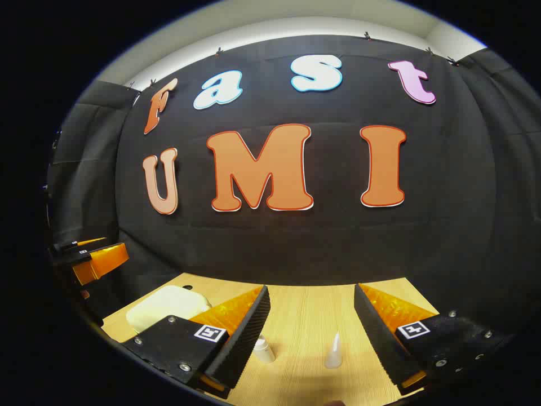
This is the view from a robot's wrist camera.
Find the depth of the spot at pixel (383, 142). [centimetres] 46.4
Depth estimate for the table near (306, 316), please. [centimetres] 47.1
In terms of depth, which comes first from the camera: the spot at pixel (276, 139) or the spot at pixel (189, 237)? spot at pixel (276, 139)
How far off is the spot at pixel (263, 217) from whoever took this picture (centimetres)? 61.2
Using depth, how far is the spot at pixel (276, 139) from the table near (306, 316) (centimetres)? 64.8
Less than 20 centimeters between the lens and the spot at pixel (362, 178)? No.
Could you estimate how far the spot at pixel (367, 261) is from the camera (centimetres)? 57.5
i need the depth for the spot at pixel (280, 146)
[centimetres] 53.8
